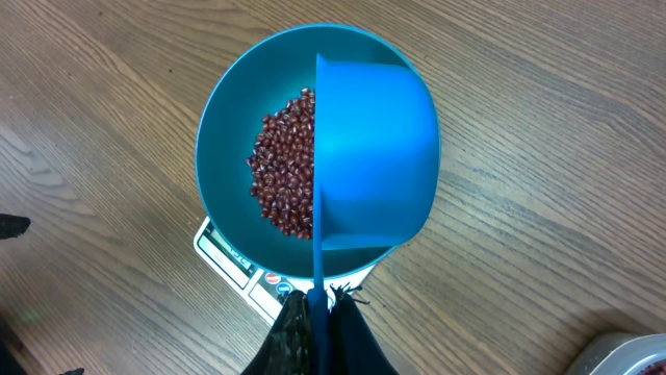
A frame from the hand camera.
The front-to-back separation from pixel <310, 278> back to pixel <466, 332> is 6.7 cm.
